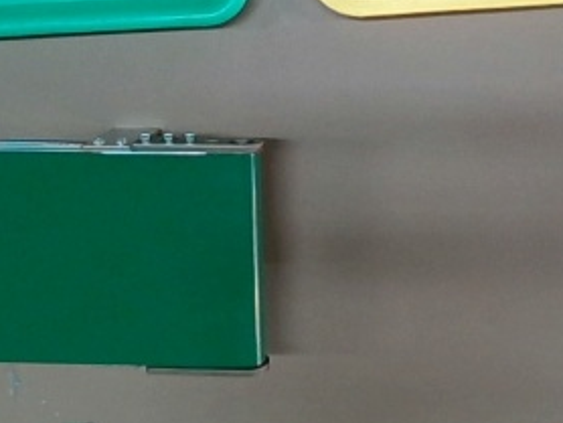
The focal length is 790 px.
A string stretched from the surface at (142, 274) to the surface at (452, 233) would measure 0.22 metres.
Along the camera's viewing axis, the surface at (217, 296) is 0.54 metres out.
The segment joining the surface at (446, 215) and the surface at (284, 98) has a length of 0.14 metres.
The 3D distance between the surface at (292, 298) and the surface at (217, 296) comes to 0.08 metres.
